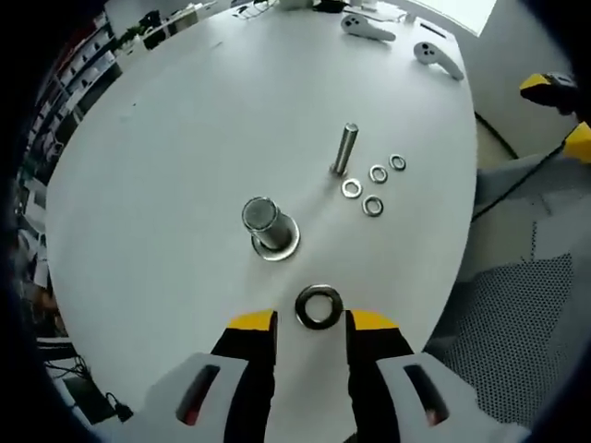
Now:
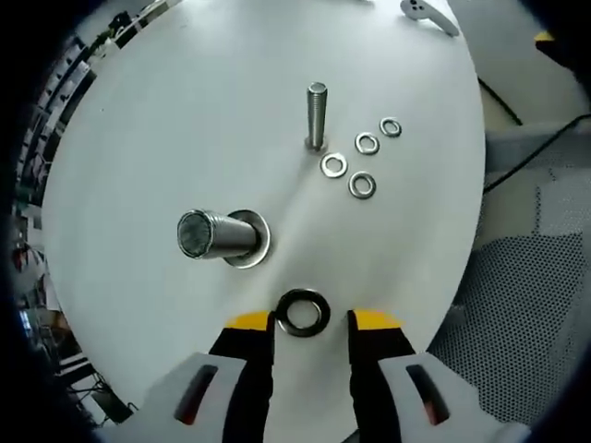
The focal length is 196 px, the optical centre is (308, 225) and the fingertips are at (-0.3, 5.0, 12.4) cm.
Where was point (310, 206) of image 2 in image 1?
[331, 218]
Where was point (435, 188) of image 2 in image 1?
[431, 214]
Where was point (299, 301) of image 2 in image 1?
[317, 295]
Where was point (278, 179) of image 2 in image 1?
[306, 194]
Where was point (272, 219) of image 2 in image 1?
[299, 225]
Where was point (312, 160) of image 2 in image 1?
[335, 182]
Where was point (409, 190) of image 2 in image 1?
[410, 213]
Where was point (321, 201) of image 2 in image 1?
[340, 216]
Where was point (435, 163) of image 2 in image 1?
[432, 194]
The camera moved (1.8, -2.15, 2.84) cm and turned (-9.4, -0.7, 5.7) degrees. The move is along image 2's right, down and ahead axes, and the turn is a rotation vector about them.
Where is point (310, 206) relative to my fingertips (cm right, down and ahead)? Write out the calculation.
Match in image 1: (331, 218)
Lens distortion: small
Corrected for the turn = (331, 218) rotated by (9.4, 0.7, -5.7) degrees = (331, 183)
Shift in y = 183 - 206 = -23 px
Pixels from centre = 183 - 225 = -42 px
Depth = (focal length * move down - pixels from centre * move ahead) / shift = (196 * (-2.15) - (-42) * 2.84) / (-23) = (-421.4 - (-119.28)) / (-23) = -302.12 / (-23) = 13.1 cm
Right of the camera = (x - centre x) * depth / focal length = (310 - 308) * 13.1 / 196 = 0.1 cm
Down from the camera = (y - centre y) * depth / focal length = (206 - 225) * 13.1 / 196 = -1.3 cm
From the fingertips = (right, down, depth) - fingertips = (0.1, -1.3, 13.1) - (-0.3, 5.0, 12.4) = (0.4, -6.3, 0.7) cm
Between the fingers? no
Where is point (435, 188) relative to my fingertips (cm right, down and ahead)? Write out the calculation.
Match in image 1: (431, 214)
Lens distortion: significant, but it mostly cancels in the depth
Corrected for the turn = (431, 214) rotated by (9.4, 0.7, -5.7) degrees = (435, 168)
Shift in y = 168 - 188 = -20 px
Pixels from centre = 168 - 225 = -57 px
Depth = (focal length * move down - pixels from centre * move ahead) / shift = (196 * (-2.15) - (-57) * 2.84) / (-20) = (-421.4 - (-161.88)) / (-20) = -259.52 / (-20) = 13.0 cm
Right of the camera ≈ 10.1 cm
Down from the camera ≈ -2.9 cm
From the fingertips = (right, down, depth) - fingertips = (10.1, -2.9, 13.0) - (-0.3, 5.0, 12.4) = (10.4, -7.9, 0.6) cm
Between the fingers? no
